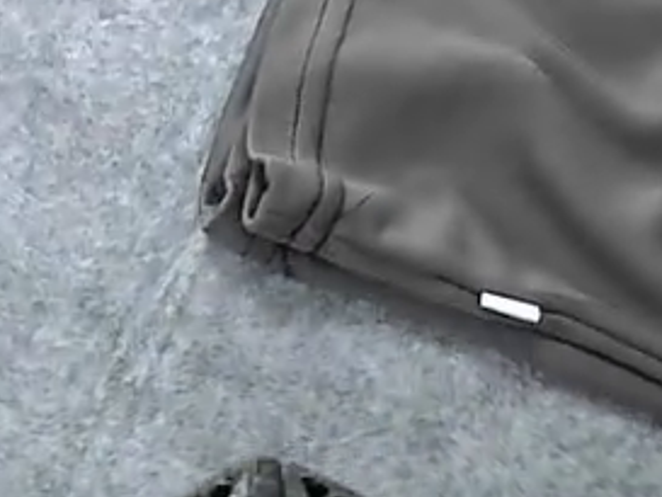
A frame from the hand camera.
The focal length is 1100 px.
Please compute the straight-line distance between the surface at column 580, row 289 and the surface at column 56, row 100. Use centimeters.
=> ~14.2 centimeters.
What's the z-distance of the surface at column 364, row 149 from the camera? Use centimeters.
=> ~28.2 centimeters.
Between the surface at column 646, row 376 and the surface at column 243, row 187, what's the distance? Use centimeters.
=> ~11.0 centimeters.
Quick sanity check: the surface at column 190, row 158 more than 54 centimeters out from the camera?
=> Nope.
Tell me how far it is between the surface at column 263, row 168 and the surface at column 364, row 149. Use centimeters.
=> ~2.7 centimeters.
